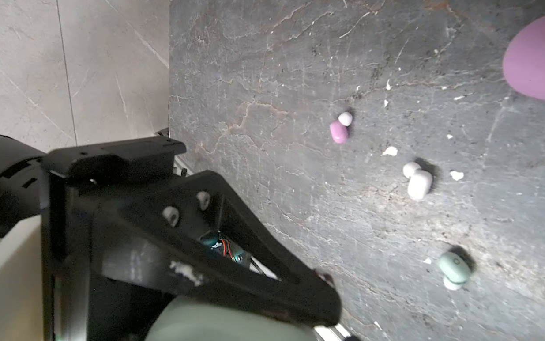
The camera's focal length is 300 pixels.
Distance from camera to the point at (313, 253): does it exceed 10 centimetres?
A: Yes B: No
Answer: A
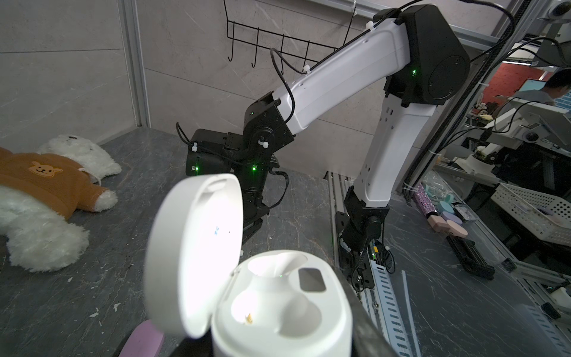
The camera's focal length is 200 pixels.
Distance from camera to the point at (418, 84): does it exceed 21 centimetres?
A: No B: Yes
Answer: B
